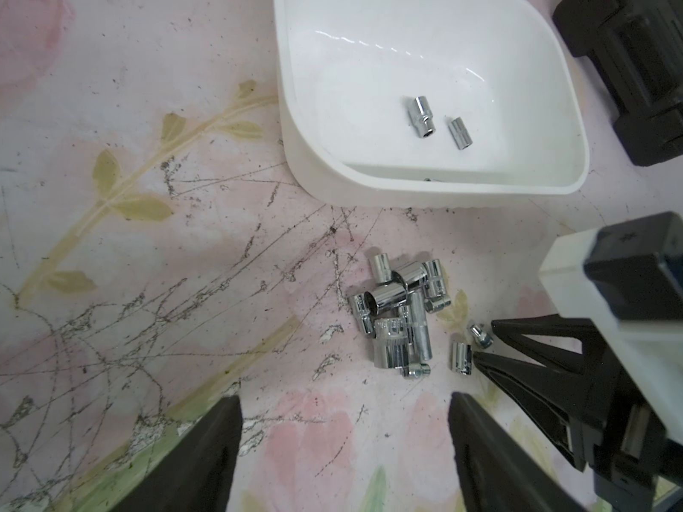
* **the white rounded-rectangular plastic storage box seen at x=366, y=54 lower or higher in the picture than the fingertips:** higher
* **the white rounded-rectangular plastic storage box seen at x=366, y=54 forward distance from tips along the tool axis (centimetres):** 22
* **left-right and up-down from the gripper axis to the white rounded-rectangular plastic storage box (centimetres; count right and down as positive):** 2, -12
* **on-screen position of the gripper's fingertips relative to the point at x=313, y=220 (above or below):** below
